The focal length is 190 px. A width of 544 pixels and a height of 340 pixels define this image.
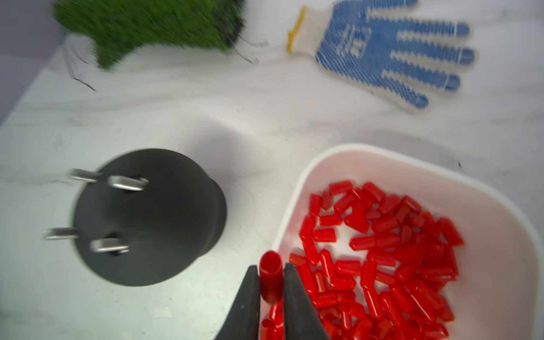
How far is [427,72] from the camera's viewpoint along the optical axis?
22.6cm

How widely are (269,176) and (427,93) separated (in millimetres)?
207

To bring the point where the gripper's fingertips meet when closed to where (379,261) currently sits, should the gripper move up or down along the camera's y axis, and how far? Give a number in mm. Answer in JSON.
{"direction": "down", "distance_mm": 35}

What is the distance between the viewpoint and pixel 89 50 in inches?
14.92

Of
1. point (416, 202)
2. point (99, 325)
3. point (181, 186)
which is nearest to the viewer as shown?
point (181, 186)

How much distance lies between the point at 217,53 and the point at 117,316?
1.196 feet

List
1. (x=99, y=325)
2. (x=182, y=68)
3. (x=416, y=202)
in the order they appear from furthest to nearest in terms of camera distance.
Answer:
(x=182, y=68), (x=99, y=325), (x=416, y=202)

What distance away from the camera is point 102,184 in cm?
14.2

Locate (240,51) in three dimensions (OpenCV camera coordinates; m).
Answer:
(-0.043, -0.166, 0.298)

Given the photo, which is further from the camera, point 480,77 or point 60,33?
point 60,33

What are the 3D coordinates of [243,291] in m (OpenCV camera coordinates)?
(-0.010, 0.046, 0.075)

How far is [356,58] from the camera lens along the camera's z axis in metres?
0.248

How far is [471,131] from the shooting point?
8.08 inches

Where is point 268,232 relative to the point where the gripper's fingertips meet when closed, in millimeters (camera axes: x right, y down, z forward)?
(-1, 22, 127)

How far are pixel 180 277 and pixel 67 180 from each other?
253 mm

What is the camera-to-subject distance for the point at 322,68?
0.857ft

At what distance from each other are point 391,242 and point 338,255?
0.051 m

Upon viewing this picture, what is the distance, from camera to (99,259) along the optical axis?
0.141 metres

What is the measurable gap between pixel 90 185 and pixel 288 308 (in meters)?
0.166

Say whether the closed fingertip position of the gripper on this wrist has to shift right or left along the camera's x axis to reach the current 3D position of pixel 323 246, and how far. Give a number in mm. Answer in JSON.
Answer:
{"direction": "right", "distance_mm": 57}

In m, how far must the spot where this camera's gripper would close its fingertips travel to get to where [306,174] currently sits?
0.087

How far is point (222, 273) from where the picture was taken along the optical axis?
0.222 m

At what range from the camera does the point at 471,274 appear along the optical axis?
0.517 ft

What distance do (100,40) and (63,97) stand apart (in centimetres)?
12.5

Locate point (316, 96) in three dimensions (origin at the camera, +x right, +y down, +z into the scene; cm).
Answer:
(6.4, -8.6, 25.2)

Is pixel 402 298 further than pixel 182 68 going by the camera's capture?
No
